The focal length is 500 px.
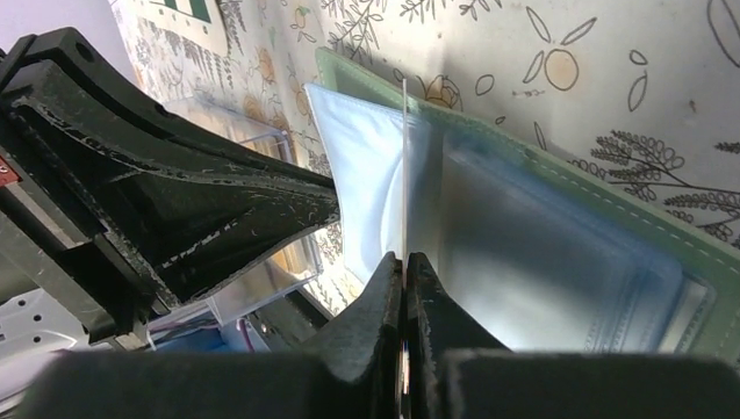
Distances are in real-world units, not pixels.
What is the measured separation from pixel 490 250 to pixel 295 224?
10.2 centimetres

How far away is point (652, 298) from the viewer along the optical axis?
9.8 cm

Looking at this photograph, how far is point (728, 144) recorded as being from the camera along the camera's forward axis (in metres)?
0.083

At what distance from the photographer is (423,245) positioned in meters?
0.164

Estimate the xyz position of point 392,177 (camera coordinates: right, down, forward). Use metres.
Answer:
(0.008, -0.011, 0.168)

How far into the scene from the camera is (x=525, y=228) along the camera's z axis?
0.121 meters

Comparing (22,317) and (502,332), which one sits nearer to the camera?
(502,332)

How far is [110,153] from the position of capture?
16.2 centimetres

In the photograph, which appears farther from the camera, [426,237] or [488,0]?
[426,237]

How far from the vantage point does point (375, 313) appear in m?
0.095

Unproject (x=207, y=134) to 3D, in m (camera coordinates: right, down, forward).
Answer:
(-0.064, -0.030, 0.204)

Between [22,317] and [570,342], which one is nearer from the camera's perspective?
[570,342]

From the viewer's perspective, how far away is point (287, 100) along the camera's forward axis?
252mm

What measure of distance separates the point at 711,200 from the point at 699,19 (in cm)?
3.3

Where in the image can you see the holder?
[609, 252]

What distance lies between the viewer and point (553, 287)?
120 mm

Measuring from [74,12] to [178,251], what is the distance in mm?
649

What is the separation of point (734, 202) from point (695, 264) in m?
0.014
